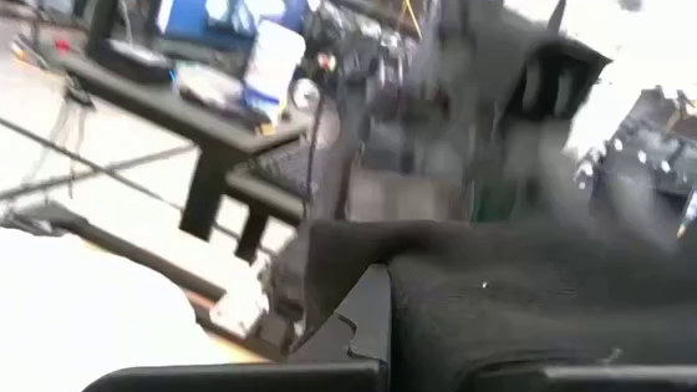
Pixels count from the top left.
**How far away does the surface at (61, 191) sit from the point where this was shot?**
7.1 ft

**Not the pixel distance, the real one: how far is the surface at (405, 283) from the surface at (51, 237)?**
1.9 ft

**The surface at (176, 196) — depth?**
8.6 ft

